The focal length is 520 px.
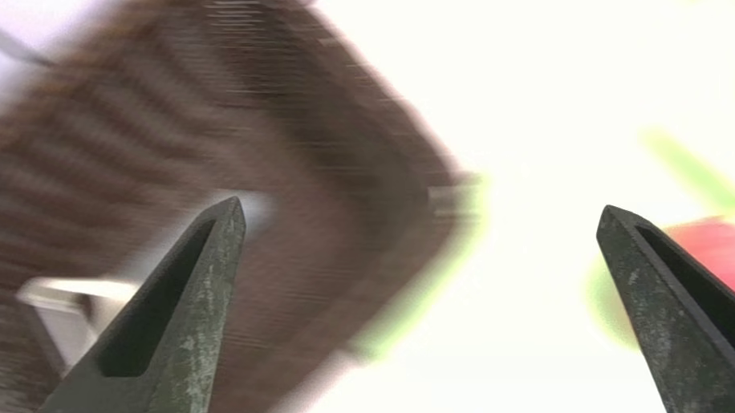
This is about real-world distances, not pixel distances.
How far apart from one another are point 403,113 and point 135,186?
191 millimetres

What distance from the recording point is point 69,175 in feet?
1.006

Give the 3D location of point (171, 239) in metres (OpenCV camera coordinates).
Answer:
(-0.123, 0.021, 0.326)

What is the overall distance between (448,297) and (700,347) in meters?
0.231

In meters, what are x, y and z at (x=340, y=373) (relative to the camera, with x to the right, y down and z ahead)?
(-0.016, 0.101, 0.308)

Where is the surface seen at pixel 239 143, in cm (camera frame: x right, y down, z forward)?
(-8.2, -4.0, 33.6)

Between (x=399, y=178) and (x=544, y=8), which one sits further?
(x=544, y=8)

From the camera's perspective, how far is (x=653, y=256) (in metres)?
0.101

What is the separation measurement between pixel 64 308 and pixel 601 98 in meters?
0.364

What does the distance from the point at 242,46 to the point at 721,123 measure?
0.296 m

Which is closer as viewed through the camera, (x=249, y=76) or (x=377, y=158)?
(x=377, y=158)

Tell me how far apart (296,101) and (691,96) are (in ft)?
0.810

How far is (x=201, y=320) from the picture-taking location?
0.092 m

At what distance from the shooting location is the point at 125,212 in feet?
1.093

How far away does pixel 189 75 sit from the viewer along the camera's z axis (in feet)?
1.031

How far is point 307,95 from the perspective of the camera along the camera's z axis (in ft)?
0.963

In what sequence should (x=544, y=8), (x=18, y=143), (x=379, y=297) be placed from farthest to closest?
1. (x=544, y=8)
2. (x=18, y=143)
3. (x=379, y=297)

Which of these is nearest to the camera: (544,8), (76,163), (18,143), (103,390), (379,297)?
(103,390)

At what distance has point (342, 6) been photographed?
37.2 centimetres

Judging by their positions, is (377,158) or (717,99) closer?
(377,158)

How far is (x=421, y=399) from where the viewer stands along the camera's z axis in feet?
0.976

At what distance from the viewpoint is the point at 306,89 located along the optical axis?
28.9cm

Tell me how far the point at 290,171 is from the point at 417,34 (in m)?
0.130
